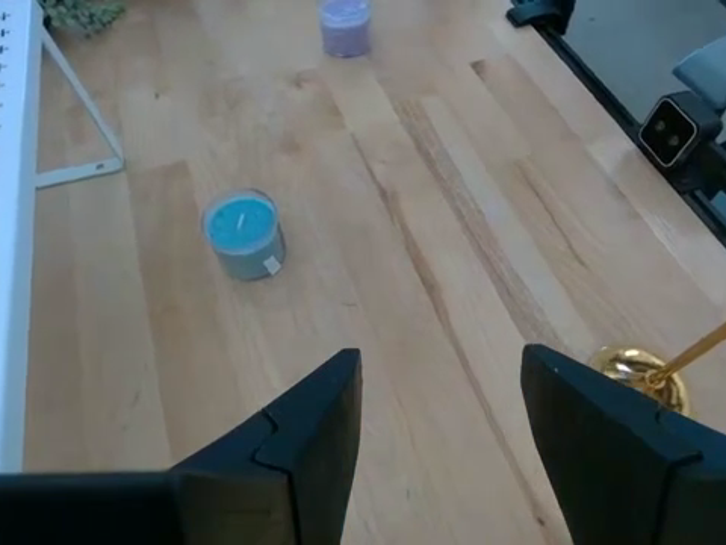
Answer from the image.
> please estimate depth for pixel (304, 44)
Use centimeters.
Its depth is about 50.4 centimeters.
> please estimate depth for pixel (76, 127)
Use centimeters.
Its depth is about 44.8 centimeters.
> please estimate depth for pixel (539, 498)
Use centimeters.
Its depth is about 27.7 centimeters.
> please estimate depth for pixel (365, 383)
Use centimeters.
Its depth is about 31.7 centimeters.
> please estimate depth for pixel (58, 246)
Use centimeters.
Its depth is about 38.2 centimeters.
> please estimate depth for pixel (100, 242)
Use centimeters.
Its depth is about 38.2 centimeters.
